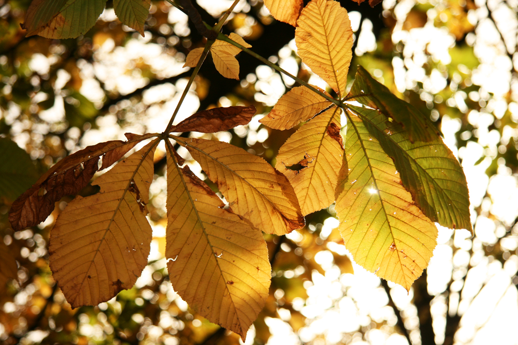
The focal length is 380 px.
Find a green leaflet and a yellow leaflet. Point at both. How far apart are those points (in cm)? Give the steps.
Green leaflet: at (380, 212), depth ≈ 27.6 cm
Yellow leaflet: at (214, 253), depth ≈ 27.4 cm
Offset in the image plane ≈ 12.4 cm
Depth offset = 27.6 - 27.4 = 0.2 cm
Total distance = √(offset in the image plane² + depth offset²) = √(12.4² + 0.2²) = 12.4 cm
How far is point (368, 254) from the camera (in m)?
0.279
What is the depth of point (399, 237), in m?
0.273
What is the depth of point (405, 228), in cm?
27.2
